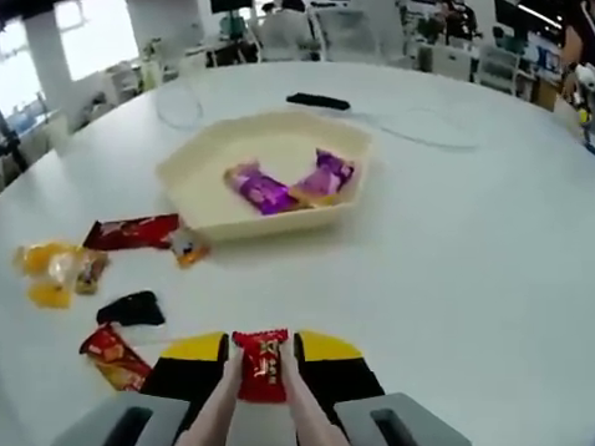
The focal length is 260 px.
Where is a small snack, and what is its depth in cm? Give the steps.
Pixel: (267, 194)
Edge pixels: (250, 204), (271, 178)
Size in pixels = √((271 − 250)² + (204 − 178)²) = 33 px
Real size ≈ 2.8 cm
Depth = focal length × real size ÷ size in pixels = 260 × 2.8 ÷ 33 = 22.1 cm
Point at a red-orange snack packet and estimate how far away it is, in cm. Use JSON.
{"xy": [262, 376], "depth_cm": 9.8}
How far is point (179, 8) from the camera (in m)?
4.232
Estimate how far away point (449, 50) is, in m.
1.586
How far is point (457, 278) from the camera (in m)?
0.143
